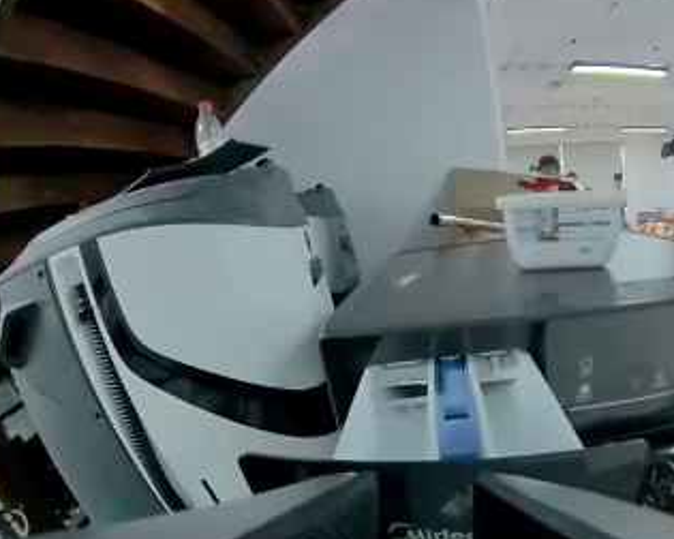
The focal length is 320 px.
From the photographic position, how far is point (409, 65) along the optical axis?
4.851 ft

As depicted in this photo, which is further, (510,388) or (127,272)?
(127,272)

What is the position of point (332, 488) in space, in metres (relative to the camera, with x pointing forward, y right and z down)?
(0.091, -0.005, 0.070)

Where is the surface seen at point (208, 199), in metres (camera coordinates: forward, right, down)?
(0.497, -0.195, -0.106)

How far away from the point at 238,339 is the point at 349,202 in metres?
1.274

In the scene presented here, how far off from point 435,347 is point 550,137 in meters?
5.769

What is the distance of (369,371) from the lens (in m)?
0.290

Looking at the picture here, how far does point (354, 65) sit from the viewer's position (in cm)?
152.6

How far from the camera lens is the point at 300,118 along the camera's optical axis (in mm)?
1630

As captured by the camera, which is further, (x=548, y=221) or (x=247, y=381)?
(x=247, y=381)

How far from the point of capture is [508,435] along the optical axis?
0.181 m

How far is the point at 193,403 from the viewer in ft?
1.574

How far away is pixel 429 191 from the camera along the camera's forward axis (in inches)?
62.60

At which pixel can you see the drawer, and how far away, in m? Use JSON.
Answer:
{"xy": [454, 403], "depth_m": 0.231}

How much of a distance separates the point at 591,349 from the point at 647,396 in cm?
8.7

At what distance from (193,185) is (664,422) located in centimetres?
68.5

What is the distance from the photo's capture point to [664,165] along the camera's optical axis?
371.5 centimetres
